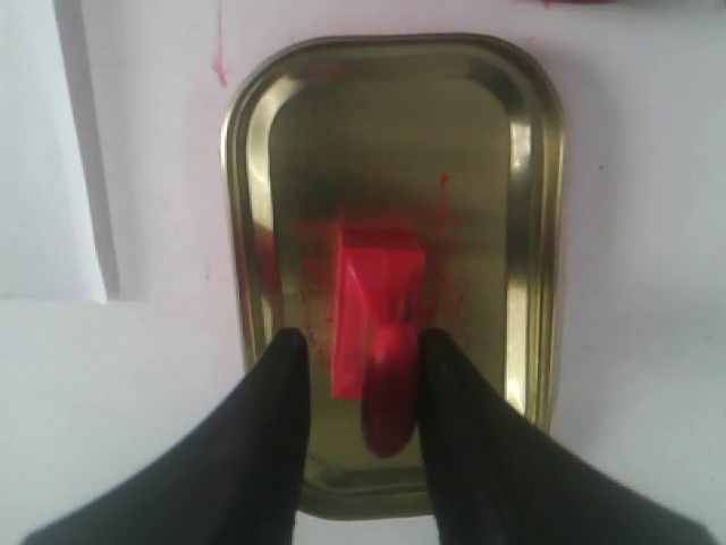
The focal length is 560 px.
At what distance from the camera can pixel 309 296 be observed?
0.513 feet

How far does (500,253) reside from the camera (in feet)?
0.516

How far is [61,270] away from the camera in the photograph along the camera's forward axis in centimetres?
15.1

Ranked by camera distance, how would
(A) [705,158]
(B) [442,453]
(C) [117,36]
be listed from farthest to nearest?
(A) [705,158] > (C) [117,36] > (B) [442,453]

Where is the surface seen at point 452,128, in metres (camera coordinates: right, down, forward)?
(0.024, -0.032, 0.148)

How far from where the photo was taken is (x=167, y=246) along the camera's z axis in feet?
0.499

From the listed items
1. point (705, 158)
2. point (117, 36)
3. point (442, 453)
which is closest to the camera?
point (442, 453)

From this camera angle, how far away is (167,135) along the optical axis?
14.5cm

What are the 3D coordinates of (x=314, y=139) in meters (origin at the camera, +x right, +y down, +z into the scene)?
(-0.012, -0.029, 0.147)

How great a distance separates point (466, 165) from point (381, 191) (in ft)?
0.079

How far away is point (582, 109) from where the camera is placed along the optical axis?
153mm

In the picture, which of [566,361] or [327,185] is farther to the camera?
[566,361]

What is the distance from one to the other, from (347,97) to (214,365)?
0.275 ft

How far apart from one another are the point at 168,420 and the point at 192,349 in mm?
24

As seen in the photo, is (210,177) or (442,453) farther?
(210,177)

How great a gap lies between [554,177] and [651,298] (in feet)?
0.164

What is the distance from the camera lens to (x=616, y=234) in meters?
0.162

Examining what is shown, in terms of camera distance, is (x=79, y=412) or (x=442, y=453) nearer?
(x=442, y=453)

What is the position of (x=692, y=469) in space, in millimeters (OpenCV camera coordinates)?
(107, 71, 183)

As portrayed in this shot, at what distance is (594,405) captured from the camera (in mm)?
174

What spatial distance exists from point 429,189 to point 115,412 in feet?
0.361

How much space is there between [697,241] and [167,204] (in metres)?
0.151

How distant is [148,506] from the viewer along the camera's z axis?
68mm
